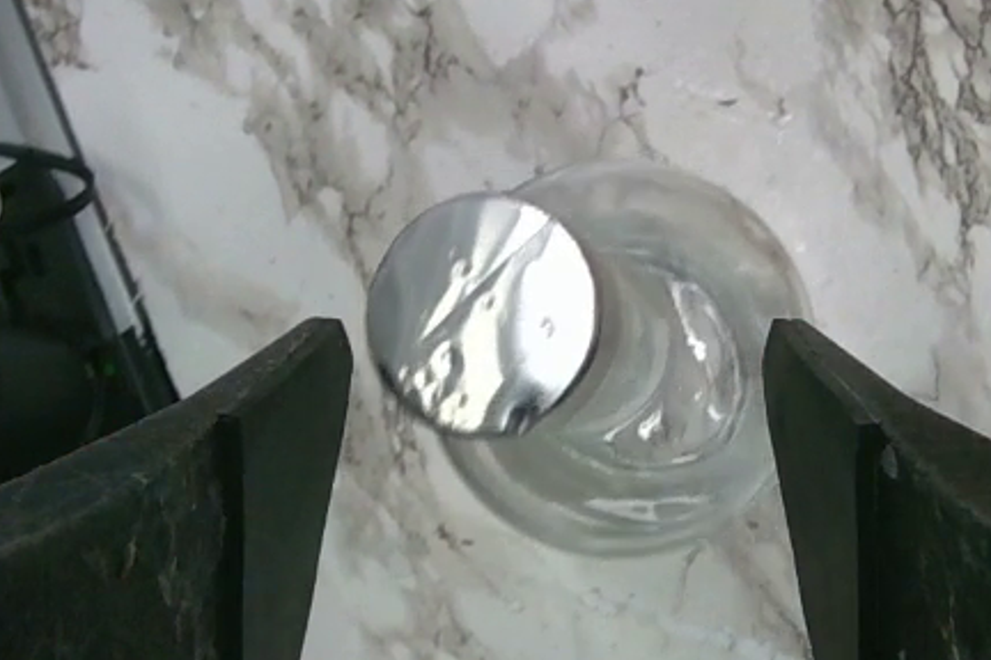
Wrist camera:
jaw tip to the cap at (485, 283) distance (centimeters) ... 2.4
